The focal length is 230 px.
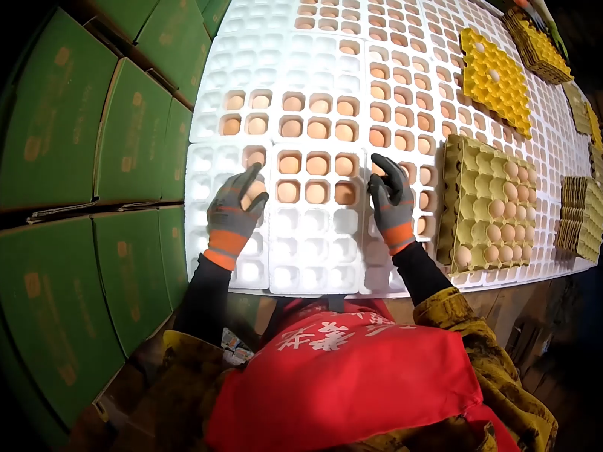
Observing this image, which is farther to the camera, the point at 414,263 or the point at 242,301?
the point at 242,301

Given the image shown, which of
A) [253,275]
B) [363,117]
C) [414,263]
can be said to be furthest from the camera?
[253,275]

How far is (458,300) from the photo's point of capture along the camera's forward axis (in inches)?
11.20

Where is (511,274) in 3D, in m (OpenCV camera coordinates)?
(0.647, 0.149, 0.489)

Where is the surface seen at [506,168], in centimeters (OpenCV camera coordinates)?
(46.2, -14.0, 36.5)

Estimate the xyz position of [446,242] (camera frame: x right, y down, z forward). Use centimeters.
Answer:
(31.4, 3.4, 43.4)

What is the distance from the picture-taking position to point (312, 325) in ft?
0.951

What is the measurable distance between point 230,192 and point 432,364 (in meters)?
0.344

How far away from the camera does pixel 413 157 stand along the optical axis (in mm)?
438

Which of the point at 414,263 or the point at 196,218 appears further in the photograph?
the point at 196,218

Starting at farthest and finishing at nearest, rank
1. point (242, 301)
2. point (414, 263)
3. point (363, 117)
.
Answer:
point (242, 301)
point (363, 117)
point (414, 263)

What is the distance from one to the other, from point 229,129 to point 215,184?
12.3 centimetres

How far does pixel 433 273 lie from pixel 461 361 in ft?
0.621

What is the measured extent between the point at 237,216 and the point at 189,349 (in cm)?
21.2

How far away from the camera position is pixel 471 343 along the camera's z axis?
0.716 ft

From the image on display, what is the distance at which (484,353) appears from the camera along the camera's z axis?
19.9cm

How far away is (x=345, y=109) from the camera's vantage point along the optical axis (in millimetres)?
450

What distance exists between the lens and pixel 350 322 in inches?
12.38

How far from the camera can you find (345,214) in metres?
0.521

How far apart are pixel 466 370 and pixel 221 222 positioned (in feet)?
1.203

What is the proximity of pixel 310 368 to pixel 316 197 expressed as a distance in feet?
1.129

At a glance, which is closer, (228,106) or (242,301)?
(228,106)

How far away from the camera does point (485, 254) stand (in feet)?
1.286
